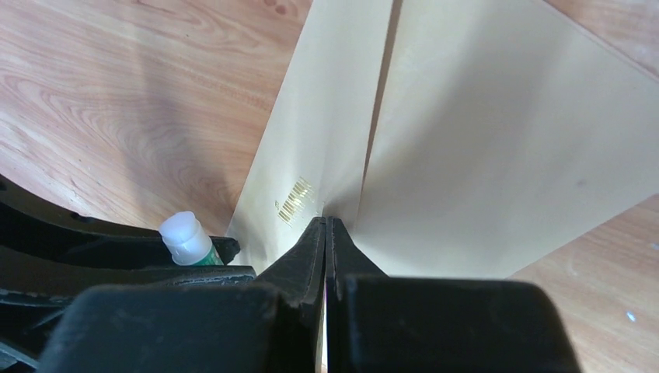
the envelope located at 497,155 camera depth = 10 cm
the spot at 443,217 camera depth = 12 cm
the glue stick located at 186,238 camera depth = 15 cm
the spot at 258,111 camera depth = 14 cm
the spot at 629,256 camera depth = 10 cm
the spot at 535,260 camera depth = 11 cm
